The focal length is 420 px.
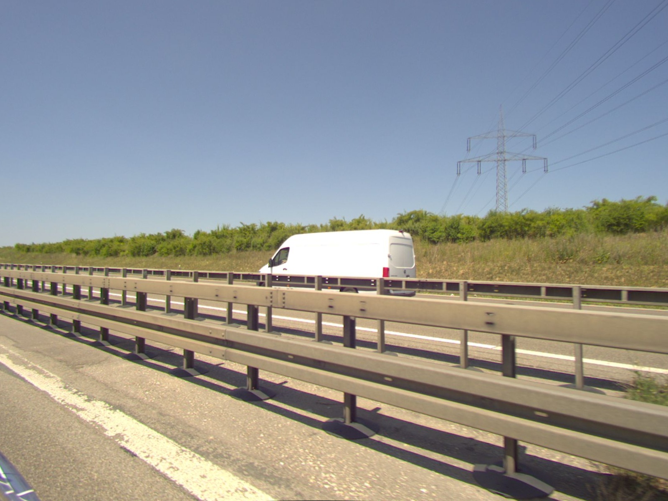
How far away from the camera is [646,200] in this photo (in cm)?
2756

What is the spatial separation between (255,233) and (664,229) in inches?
1519

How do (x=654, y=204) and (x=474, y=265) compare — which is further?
(x=654, y=204)

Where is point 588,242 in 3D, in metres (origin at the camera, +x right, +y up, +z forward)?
(15.99, 0.51, 26.78)

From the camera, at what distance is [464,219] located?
36.0 m

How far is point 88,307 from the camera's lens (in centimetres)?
1278

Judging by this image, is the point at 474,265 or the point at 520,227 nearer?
the point at 474,265

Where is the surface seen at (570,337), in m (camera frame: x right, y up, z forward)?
(1.34, -0.48, 2.40)

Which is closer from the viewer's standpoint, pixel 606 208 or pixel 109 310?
pixel 109 310

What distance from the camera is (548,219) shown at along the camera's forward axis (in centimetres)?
2920

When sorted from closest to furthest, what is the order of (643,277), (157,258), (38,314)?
(38,314)
(643,277)
(157,258)

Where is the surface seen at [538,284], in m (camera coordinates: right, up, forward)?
(2.47, -0.41, 5.14)

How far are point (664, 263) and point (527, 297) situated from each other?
2352 centimetres

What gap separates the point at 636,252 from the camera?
960 inches

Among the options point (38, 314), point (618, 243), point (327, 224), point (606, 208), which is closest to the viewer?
point (38, 314)

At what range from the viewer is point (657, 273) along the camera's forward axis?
74.2 ft

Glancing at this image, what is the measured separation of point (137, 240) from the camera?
70.1 m

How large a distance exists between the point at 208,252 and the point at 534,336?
52.1 metres

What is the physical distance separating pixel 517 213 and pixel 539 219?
1.49 m

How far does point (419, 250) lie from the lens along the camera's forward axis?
12.6 metres

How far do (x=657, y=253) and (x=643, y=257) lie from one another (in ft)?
2.51

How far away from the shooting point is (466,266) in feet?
38.3

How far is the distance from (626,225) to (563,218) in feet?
11.8
